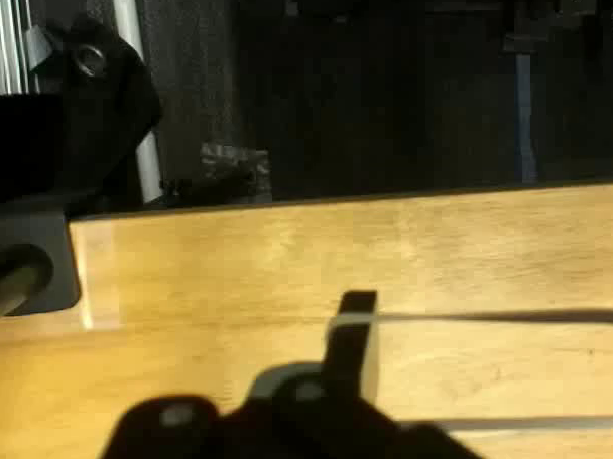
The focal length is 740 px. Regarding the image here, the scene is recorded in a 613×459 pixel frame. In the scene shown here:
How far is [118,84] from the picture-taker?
128.0 cm

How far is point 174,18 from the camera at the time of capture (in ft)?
4.272

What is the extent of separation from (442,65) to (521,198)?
927 mm

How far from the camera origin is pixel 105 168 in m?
1.310

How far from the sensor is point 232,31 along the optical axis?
1.299 metres

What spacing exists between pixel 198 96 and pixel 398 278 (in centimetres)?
98.0

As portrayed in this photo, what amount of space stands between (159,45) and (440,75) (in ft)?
1.576

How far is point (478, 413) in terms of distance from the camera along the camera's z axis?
426mm

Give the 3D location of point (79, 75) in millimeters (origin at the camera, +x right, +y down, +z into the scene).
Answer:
(-363, -252, 1287)

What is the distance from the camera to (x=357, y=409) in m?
0.112

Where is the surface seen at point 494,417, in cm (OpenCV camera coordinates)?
(11.0, 11.1, 42.5)

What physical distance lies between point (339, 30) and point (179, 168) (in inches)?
14.60

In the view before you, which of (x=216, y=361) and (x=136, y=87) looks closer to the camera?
(x=216, y=361)

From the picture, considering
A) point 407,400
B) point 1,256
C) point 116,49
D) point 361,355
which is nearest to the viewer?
point 361,355

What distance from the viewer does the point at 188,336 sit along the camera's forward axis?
0.431 metres

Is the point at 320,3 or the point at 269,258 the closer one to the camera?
the point at 269,258

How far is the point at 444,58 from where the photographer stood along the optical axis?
50.16 inches

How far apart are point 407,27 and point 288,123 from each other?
0.268 meters

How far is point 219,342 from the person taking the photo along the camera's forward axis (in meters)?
0.430

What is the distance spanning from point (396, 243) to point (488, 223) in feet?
0.172

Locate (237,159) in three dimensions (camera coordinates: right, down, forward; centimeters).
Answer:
(-11.8, -12.4, 134.9)

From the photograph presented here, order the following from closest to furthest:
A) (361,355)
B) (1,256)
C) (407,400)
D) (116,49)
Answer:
(361,355) → (1,256) → (407,400) → (116,49)

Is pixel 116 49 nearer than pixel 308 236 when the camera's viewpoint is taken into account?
No
